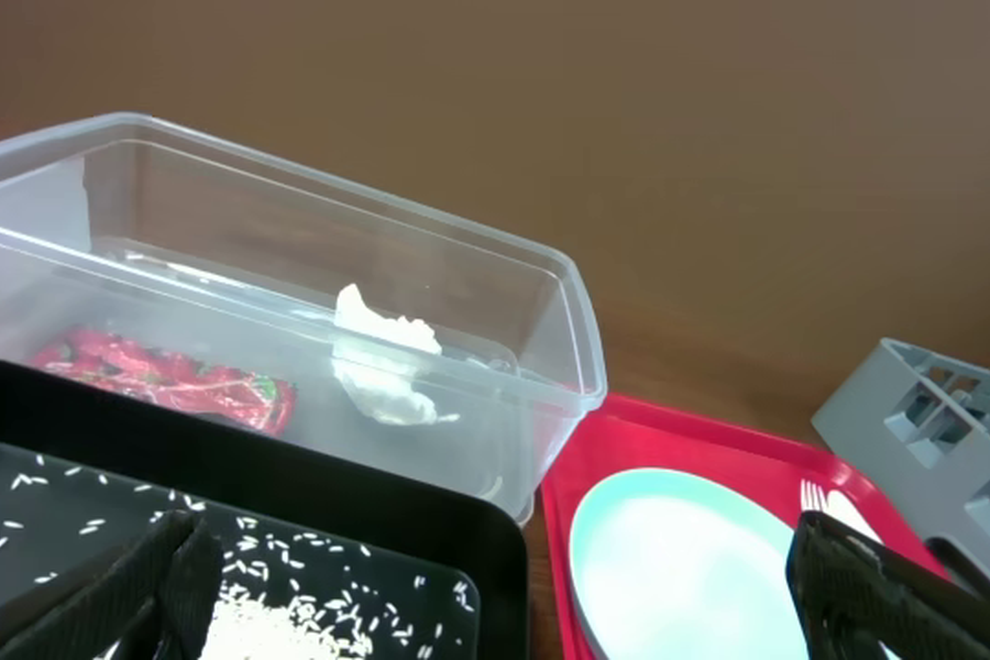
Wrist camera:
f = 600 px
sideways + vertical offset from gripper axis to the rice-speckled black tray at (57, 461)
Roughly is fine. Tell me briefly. Shift 207mm to the left and 101mm down.
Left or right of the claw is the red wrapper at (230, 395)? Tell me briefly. Looks like left.
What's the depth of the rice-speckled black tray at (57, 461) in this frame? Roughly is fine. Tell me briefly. It's roughly 272mm from the lens.
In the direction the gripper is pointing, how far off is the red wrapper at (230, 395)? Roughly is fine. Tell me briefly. 202mm or so.
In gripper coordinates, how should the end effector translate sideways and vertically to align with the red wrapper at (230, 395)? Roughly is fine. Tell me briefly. Move the gripper 149mm to the left and 100mm down.
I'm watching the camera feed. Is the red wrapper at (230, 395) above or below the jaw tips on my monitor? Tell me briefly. In the camera image, the red wrapper at (230, 395) is above the jaw tips.
